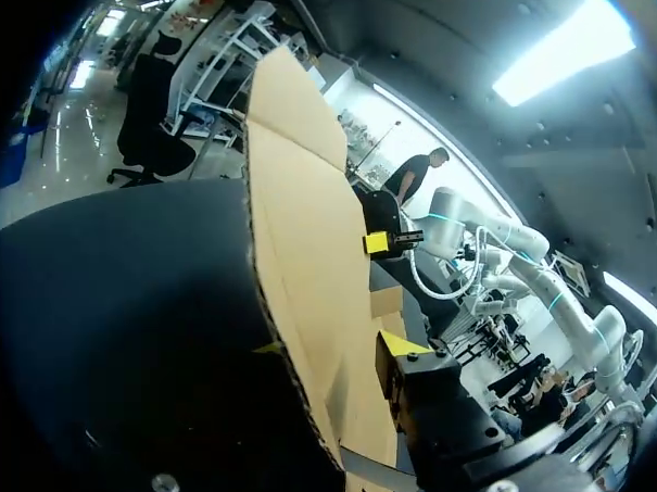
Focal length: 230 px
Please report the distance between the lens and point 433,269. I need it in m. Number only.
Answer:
1.51
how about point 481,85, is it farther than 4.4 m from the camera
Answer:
nope
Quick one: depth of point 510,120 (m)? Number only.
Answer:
2.32
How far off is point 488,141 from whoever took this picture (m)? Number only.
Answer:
3.39
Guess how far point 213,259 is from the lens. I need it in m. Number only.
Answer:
0.31
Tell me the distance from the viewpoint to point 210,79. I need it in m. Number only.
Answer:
1.87
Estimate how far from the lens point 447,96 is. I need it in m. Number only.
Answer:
3.27
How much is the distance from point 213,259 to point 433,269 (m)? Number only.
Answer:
1.52
